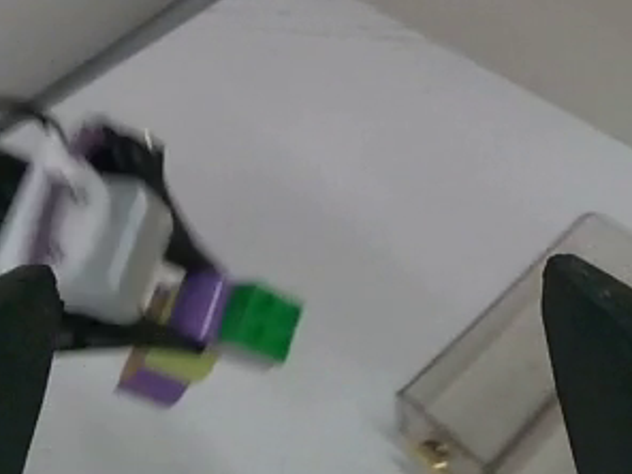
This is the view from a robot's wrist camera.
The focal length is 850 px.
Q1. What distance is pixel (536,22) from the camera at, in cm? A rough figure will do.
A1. About 76 cm.

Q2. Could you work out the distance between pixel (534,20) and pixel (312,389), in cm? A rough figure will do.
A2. About 39 cm.

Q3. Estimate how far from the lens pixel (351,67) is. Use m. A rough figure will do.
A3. About 0.89 m.

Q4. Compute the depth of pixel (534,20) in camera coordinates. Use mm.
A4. About 756 mm.

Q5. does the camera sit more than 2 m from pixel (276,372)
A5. No.

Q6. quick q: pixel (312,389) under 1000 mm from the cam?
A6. Yes.

